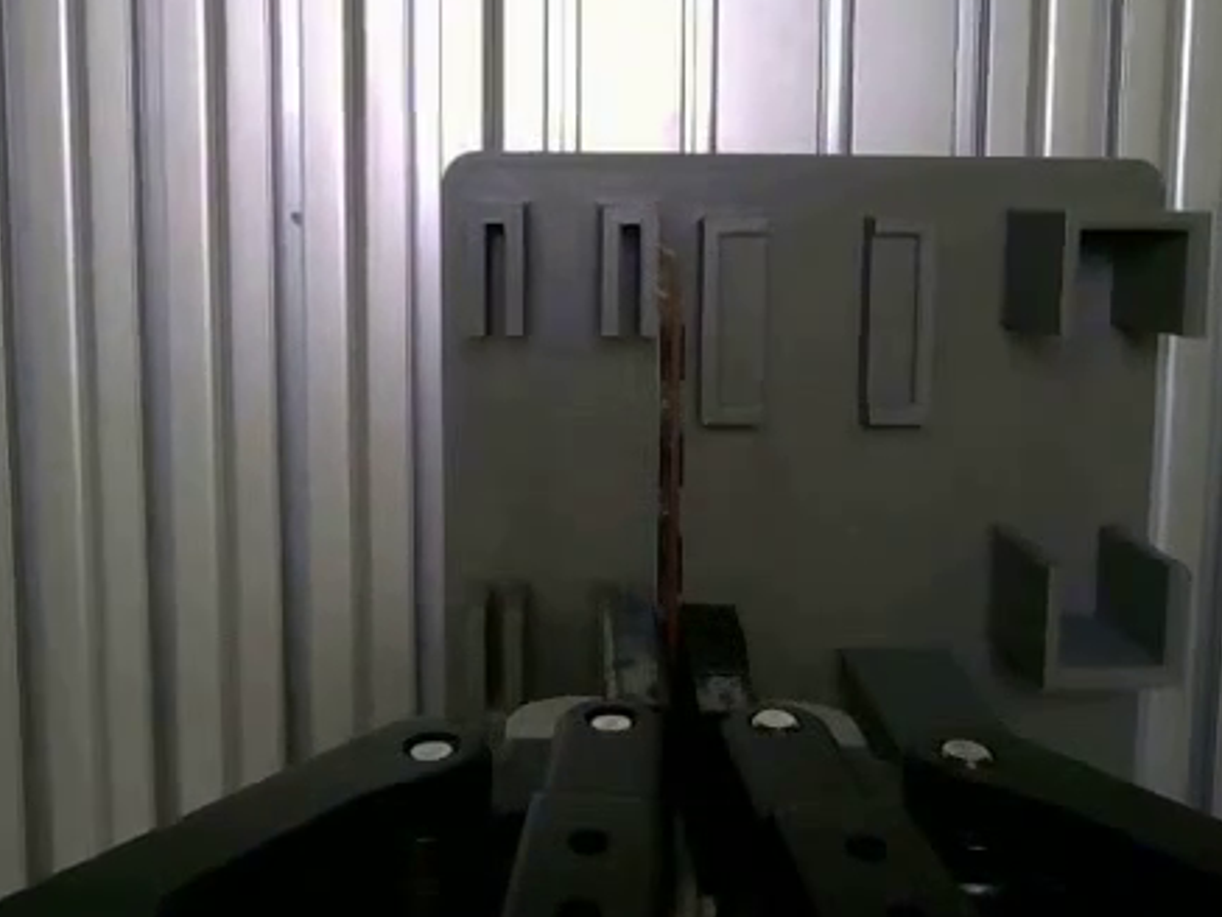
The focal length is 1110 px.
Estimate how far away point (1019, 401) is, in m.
0.32
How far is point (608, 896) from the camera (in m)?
0.08
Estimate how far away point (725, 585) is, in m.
0.32
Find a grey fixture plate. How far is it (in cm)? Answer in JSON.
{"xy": [873, 429], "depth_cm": 31.7}
